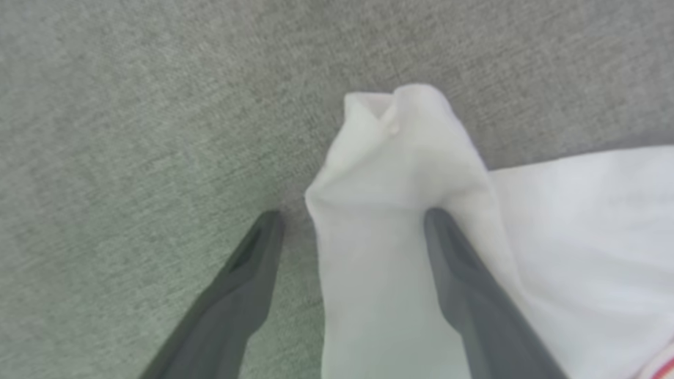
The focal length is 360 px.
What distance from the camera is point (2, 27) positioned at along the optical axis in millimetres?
95

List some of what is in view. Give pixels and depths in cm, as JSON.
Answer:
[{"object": "bunched white sleeve", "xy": [400, 156], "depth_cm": 8.9}]

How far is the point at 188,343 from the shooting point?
0.070m

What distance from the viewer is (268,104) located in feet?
0.296

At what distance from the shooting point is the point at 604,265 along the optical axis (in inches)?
3.38

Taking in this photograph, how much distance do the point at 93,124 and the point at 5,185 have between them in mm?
31

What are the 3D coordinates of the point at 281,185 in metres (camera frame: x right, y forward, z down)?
(-0.014, 0.093, -0.001)

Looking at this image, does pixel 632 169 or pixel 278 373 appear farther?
pixel 278 373

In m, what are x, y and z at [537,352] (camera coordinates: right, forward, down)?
(0.035, 0.059, 0.029)

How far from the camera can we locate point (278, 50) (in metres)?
0.088

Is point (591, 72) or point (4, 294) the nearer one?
point (591, 72)

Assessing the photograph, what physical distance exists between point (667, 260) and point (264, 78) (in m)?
0.114

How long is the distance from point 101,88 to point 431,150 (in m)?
0.084

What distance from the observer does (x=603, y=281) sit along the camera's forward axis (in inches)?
3.41

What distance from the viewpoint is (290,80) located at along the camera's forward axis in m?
0.089

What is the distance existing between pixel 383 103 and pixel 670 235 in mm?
82

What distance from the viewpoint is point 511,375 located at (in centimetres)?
5.7
